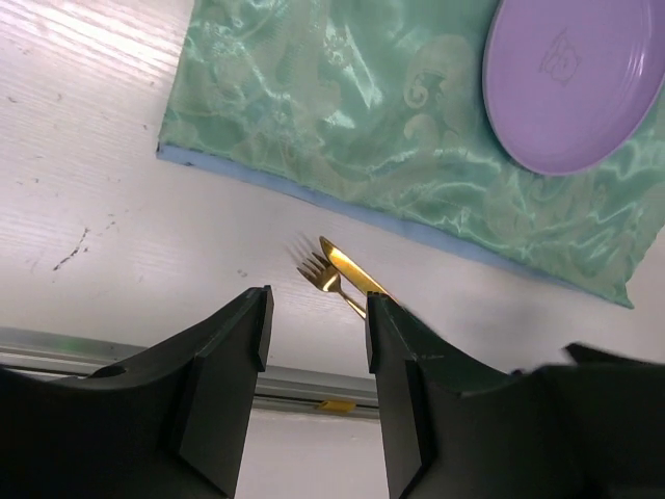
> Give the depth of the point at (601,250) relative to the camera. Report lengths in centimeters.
46.3 centimeters.
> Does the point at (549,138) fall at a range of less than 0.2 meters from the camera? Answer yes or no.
No.
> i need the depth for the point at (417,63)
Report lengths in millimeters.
317 millimeters.
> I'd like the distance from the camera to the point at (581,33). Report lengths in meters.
0.353 meters.
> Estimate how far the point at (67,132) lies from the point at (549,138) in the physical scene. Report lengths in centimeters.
39.7 centimeters.
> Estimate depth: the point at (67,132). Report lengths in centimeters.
26.5 centimeters.
